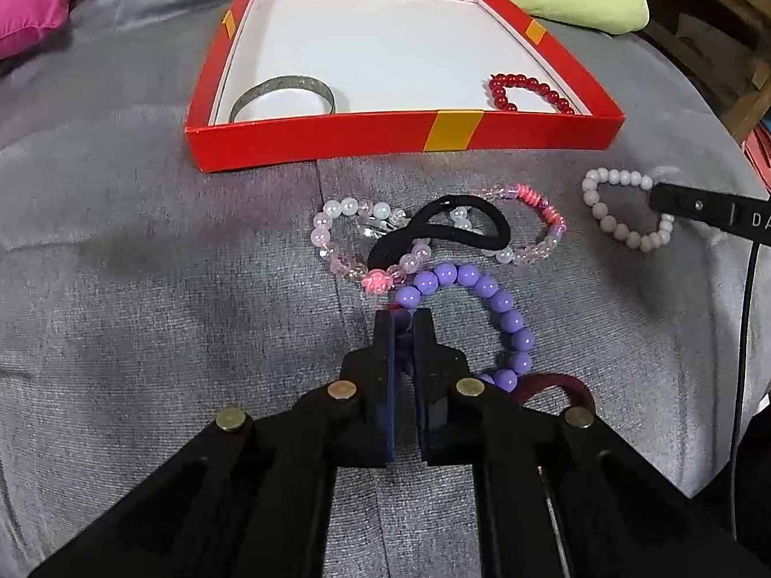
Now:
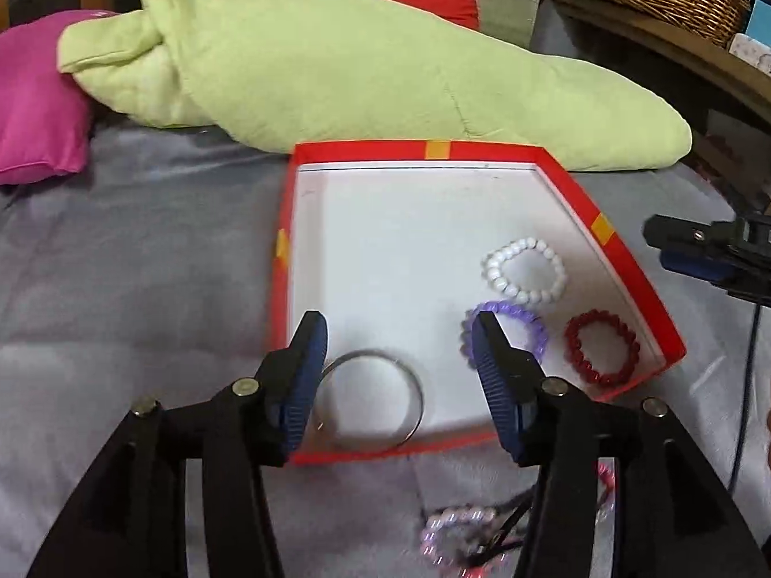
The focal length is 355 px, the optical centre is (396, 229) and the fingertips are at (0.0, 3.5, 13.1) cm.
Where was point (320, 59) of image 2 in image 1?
out of view
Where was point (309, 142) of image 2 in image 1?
out of view
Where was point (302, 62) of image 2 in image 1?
out of view
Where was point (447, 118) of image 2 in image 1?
out of view
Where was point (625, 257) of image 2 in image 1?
[557, 51]
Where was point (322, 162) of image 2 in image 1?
out of view
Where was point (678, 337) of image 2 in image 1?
[615, 106]
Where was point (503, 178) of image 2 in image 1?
[443, 2]
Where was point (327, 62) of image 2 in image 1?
out of view
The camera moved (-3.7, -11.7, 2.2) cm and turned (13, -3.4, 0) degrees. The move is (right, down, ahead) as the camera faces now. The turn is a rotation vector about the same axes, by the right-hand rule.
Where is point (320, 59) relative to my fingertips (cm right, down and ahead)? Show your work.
Match in image 1: out of view, so can't triangulate
Depth ≈ 29.2 cm
Right of the camera ≈ -6.9 cm
Down from the camera ≈ -15.5 cm
From the fingertips = (right, down, depth) − fingertips = (-6.9, -15.5, 29.2) − (0.0, 3.5, 13.1) = (-6.9, -19.0, 16.1) cm
Would the fingertips close on that exact spot? no
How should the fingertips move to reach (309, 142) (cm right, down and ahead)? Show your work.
Match in image 1: out of view, so can't triangulate
Depth ≈ 33.0 cm
Right of the camera ≈ -8.4 cm
Down from the camera ≈ -8.4 cm
From the fingertips = (right, down, depth) − fingertips = (-8.4, -8.4, 33.0) − (0.0, 3.5, 13.1) = (-8.4, -11.9, 19.9) cm
Would the fingertips close on that exact spot? no
